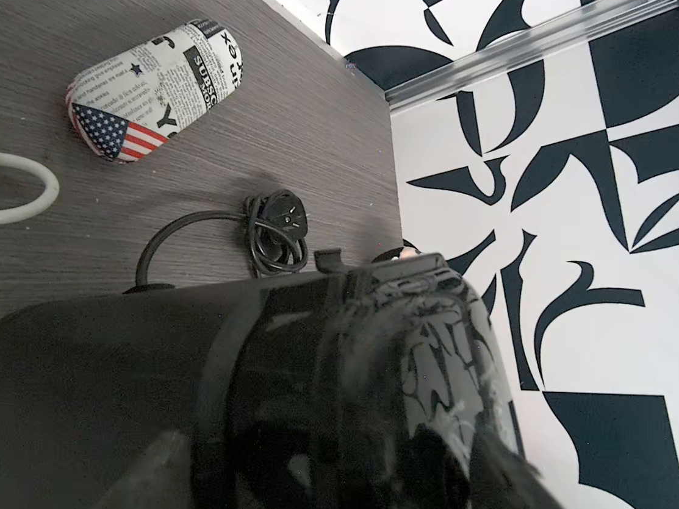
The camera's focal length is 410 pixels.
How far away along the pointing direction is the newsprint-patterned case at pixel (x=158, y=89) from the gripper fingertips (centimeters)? Close to 23 centimeters.
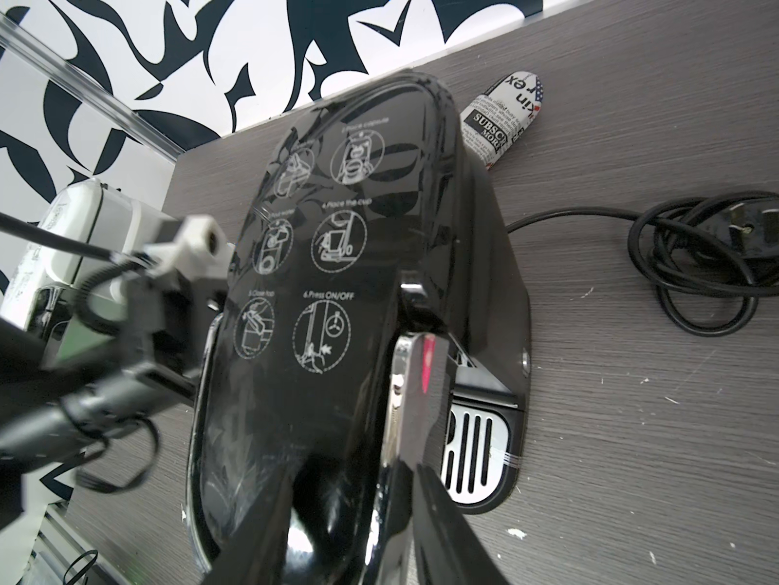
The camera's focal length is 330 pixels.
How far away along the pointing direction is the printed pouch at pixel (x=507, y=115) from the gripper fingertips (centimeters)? Close to 29 centimeters.
